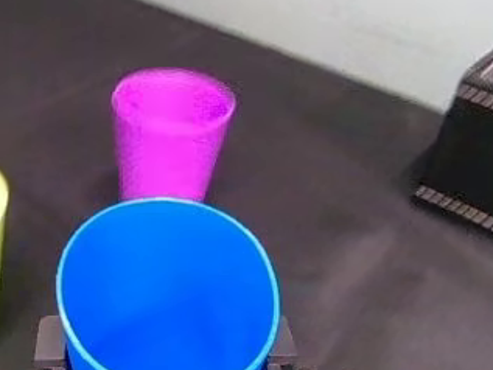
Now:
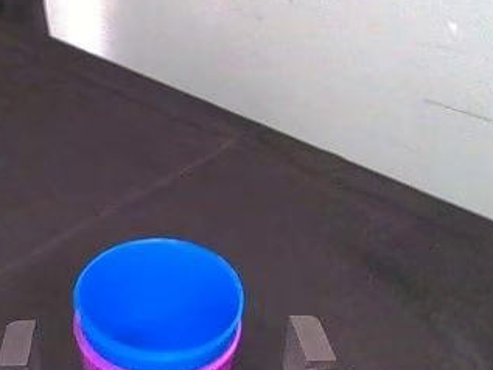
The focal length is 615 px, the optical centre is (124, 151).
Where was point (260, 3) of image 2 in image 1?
out of view
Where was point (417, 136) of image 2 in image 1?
[340, 55]
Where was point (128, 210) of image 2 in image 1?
[112, 80]
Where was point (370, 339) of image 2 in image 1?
[309, 161]
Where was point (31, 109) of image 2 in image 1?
[15, 8]
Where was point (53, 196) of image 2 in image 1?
[47, 69]
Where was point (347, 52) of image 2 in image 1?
out of view
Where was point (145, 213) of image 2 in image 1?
hidden
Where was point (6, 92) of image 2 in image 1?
out of view
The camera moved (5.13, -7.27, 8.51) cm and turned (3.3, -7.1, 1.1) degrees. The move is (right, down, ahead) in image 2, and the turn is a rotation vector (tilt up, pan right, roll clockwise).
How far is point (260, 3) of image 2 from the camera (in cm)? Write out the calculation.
In image 1: out of view, so can't triangulate
Estimated depth ≈ 83.5 cm
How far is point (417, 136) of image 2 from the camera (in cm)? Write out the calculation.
In image 1: (340, 55)
Lens distortion: small
With the camera's turn undone = (340, 55) rotated by (-3.3, 7.1, -1.1) degrees = (426, 82)
Disparity in y = 82 - 136 = -54 px
Pixels from centre = 82 - 151 = -69 px
Depth = (focal length * move down - pixels from centre * move ahead) / disparity = (615 * (-7.27) - (-69) * 8.51) / (-54) = (-4471.05 - (-587.19)) / (-54) = -3883.86 / (-54) = 71.9 cm
